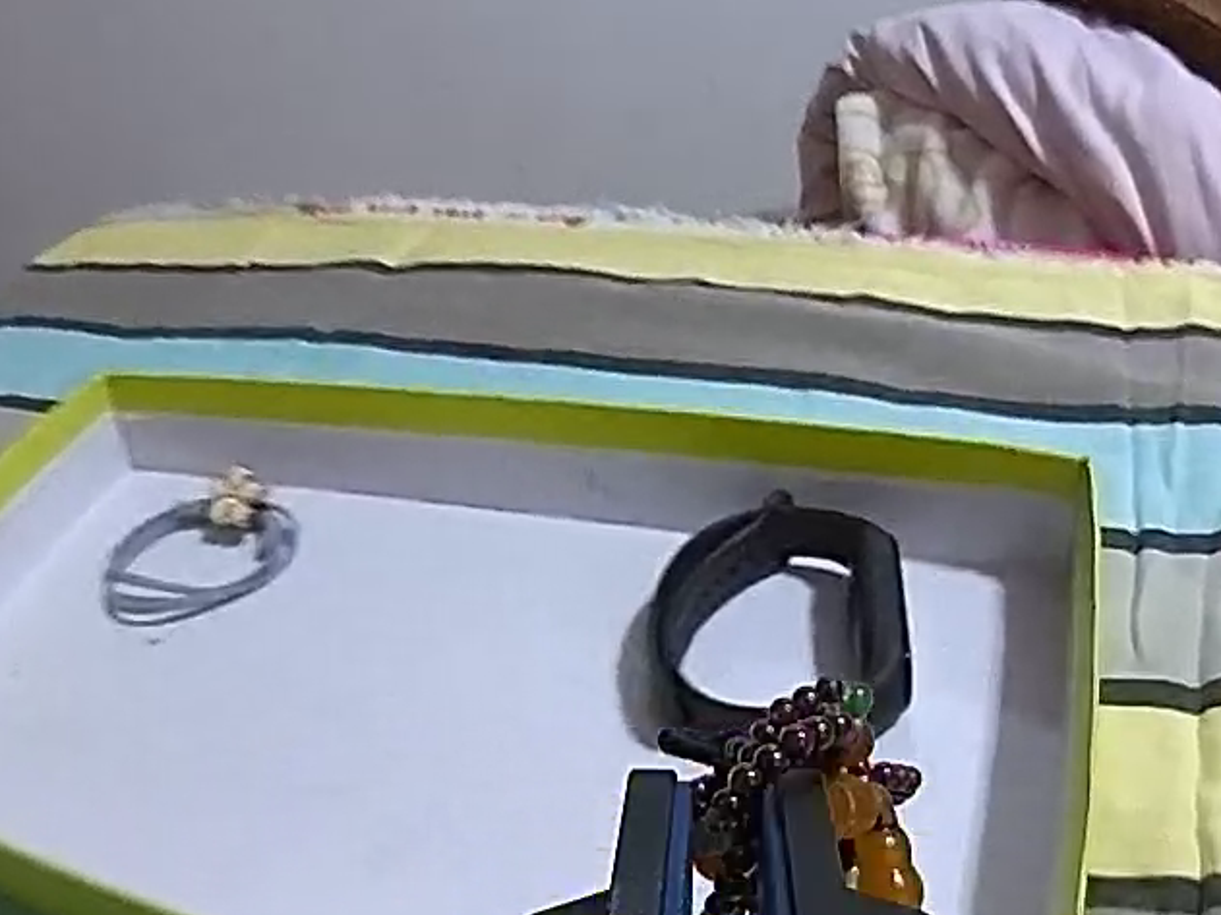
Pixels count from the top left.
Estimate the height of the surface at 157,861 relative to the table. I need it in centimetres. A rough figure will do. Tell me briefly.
It's 0cm up.
